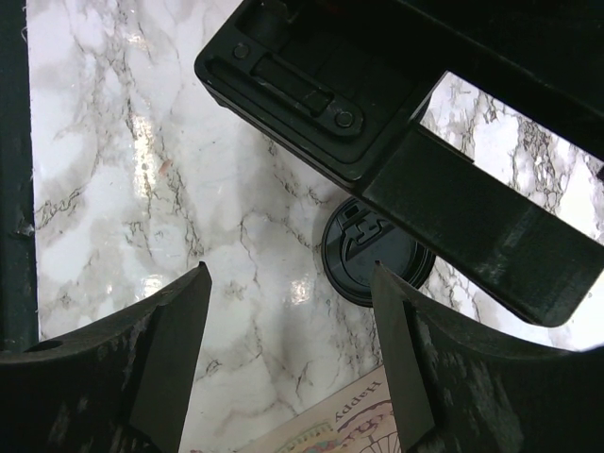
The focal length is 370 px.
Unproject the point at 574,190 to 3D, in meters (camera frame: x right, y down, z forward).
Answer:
(0.238, -0.034, 0.323)

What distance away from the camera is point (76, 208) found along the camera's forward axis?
0.27 meters

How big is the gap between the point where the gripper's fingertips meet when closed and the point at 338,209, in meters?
0.14

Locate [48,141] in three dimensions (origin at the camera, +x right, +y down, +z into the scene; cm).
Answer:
(-18.4, -6.3, 26.3)

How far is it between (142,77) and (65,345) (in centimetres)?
24.6

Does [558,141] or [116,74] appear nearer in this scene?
[116,74]

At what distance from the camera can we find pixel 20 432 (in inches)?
2.17

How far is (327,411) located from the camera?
299 mm

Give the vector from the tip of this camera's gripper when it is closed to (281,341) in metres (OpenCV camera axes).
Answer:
(-0.012, 0.069, 0.143)

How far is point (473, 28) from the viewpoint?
0.06m

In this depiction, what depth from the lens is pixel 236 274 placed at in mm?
285

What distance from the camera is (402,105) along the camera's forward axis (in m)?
0.08

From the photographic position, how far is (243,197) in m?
0.28

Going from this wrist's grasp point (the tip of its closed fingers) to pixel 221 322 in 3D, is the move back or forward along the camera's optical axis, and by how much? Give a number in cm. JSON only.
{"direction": "forward", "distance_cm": 13.6}

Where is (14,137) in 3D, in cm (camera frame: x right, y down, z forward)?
(-20.8, -6.5, 26.2)

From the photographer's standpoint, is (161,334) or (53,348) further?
(161,334)

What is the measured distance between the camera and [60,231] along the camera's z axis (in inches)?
10.48

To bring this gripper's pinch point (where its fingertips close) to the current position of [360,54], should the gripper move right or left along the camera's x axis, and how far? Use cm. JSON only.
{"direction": "right", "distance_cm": 1.9}

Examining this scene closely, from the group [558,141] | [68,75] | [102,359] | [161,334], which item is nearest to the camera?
[102,359]

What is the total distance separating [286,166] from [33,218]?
0.616 feet

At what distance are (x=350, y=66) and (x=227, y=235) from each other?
216 millimetres

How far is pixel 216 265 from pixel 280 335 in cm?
7.4

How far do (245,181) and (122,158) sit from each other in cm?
9.1

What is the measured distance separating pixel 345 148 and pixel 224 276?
22.2cm

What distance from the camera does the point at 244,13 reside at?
0.288 ft

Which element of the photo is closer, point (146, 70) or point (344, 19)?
point (344, 19)

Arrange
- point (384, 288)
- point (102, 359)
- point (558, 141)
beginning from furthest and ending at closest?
point (558, 141) > point (384, 288) > point (102, 359)
